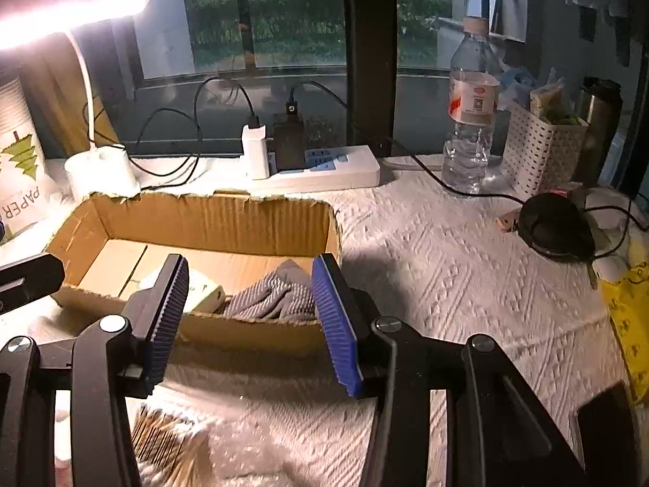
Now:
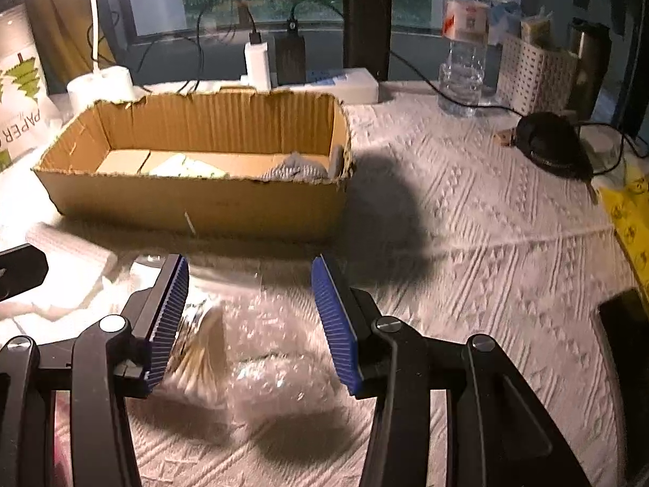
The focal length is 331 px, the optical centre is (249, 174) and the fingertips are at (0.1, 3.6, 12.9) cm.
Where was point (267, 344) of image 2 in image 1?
[247, 467]
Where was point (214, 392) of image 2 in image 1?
out of view
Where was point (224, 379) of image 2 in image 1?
[209, 483]
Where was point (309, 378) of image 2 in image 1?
out of view
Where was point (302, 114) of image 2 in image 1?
[296, 220]
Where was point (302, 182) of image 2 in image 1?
[286, 324]
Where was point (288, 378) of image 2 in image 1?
out of view
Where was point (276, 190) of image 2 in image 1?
[262, 328]
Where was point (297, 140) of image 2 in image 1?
[292, 244]
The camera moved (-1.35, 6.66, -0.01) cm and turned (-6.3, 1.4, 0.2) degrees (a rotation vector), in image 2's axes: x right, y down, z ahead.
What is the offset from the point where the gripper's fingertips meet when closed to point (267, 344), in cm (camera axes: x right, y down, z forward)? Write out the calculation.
In image 1: (247, 467)
Lens distortion: too large to triangulate
Depth ≈ 15.3 cm
Right of the camera ≈ 0.9 cm
Down from the camera ≈ 8.7 cm
From the fingertips = (right, down, depth) - fingertips = (0.9, 8.7, 15.3) - (0.1, 3.6, 12.9) = (0.8, 5.1, 2.4) cm
Between the fingers? no
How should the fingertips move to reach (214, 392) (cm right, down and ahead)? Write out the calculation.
In image 1: out of view, so can't triangulate
Depth ≈ 14.1 cm
Right of the camera ≈ -1.8 cm
Down from the camera ≈ 11.1 cm
From the fingertips = (right, down, depth) - fingertips = (-1.8, 11.1, 14.1) - (0.1, 3.6, 12.9) = (-1.9, 7.5, 1.2) cm
Between the fingers? no
